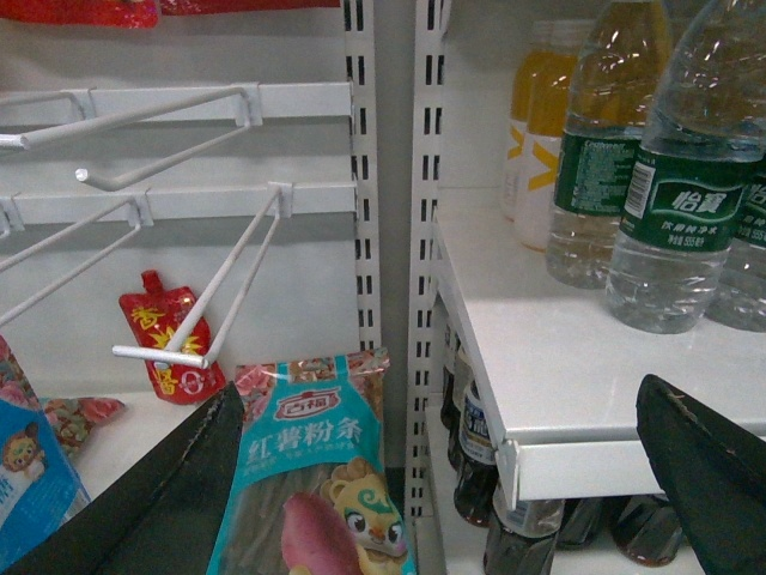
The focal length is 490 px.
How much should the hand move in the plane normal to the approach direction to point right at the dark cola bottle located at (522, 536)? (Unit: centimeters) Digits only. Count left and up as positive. [-10, -31]
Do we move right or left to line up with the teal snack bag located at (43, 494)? left
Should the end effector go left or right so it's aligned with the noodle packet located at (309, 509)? left
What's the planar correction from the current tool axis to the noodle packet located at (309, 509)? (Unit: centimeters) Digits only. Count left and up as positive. [8, -31]
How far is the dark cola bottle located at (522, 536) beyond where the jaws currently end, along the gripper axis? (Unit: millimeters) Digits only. 173
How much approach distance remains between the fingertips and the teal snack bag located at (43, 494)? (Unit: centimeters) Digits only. 17
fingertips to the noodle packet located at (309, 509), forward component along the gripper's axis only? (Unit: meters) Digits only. 0.20
